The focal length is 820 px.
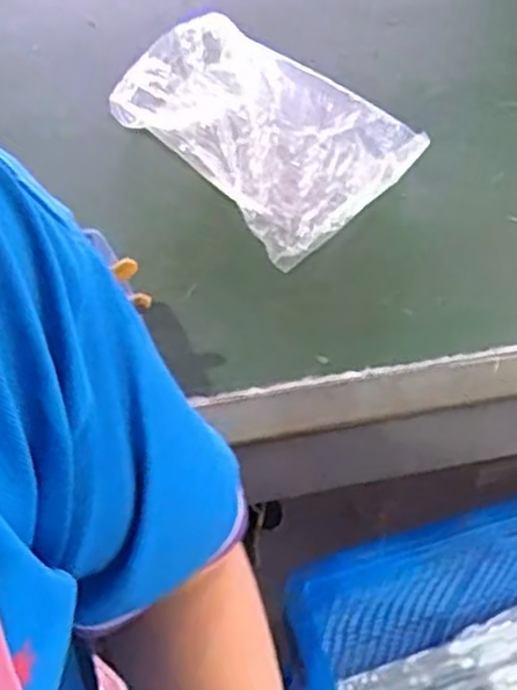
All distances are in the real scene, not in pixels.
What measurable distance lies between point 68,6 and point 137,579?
103.7 centimetres

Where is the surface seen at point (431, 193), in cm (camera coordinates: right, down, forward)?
(19.9, -17.4, 92.9)

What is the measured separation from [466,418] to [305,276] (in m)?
0.212

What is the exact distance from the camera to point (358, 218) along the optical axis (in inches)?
34.12

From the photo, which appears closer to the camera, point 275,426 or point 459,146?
point 275,426

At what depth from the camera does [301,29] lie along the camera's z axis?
1150 millimetres

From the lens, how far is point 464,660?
41.64 inches

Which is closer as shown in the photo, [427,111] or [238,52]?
[238,52]

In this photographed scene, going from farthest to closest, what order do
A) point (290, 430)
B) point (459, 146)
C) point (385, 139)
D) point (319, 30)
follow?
1. point (319, 30)
2. point (459, 146)
3. point (385, 139)
4. point (290, 430)

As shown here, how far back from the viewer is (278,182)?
0.855 meters

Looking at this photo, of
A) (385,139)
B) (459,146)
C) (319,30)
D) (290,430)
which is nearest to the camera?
(290,430)

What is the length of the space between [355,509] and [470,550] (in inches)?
27.41

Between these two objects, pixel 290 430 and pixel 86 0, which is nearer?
pixel 290 430

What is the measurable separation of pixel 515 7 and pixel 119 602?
106.4cm

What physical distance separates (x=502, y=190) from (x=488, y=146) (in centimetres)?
10.7

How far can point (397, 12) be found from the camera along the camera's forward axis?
1168mm

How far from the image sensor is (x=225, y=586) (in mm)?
403

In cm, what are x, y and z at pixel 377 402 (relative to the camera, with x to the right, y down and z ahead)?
(10.1, 4.9, 69.2)

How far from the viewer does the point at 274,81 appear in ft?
3.072

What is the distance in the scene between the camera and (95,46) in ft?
3.782

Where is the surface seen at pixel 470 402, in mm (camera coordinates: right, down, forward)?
(184, 50, 701)

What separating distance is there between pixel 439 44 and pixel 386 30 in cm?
8.0

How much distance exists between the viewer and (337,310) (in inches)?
30.90
